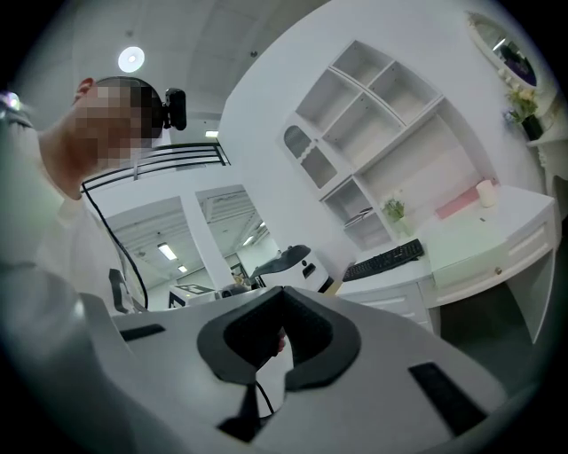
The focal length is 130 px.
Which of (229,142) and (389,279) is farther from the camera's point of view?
(229,142)

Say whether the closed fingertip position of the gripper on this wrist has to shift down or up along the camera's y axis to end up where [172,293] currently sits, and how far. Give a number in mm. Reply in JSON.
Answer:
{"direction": "down", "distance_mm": 47}

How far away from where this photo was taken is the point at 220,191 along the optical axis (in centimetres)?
193.7

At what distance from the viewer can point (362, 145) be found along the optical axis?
2.638ft

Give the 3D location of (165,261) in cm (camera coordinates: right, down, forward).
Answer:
(-347.0, 109.0, 309.9)

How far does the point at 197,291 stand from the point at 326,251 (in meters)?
1.311

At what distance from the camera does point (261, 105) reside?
130.6 cm

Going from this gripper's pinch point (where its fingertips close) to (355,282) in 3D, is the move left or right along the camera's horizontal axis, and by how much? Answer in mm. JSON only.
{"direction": "right", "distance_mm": 374}

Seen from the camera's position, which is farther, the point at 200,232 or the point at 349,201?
the point at 200,232

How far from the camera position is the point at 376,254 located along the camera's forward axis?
2.435 feet

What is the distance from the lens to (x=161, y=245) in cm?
206.9

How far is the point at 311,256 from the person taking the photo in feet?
3.861

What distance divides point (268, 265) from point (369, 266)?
29.74 inches

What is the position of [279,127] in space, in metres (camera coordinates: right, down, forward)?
(-0.060, -1.035, 1.263)

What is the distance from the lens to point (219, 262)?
1.437 metres

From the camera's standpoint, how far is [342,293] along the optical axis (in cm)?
59.9

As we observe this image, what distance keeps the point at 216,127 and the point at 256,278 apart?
4.448m

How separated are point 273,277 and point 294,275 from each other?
159mm

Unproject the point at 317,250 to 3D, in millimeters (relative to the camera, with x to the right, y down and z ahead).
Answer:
(351, 289, 1418)

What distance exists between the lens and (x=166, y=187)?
1.413 metres

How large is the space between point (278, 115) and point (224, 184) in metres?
1.241

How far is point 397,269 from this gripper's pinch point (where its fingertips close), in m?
0.638

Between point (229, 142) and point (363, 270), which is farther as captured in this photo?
point (229, 142)

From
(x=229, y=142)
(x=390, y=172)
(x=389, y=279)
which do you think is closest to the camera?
(x=389, y=279)

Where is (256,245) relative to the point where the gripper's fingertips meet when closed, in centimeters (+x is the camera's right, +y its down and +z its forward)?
(-105.5, 76.5, 495.0)

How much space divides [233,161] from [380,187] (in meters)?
2.169

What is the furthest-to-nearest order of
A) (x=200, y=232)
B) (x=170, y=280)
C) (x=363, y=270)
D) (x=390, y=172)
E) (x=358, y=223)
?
(x=170, y=280) → (x=200, y=232) → (x=358, y=223) → (x=390, y=172) → (x=363, y=270)
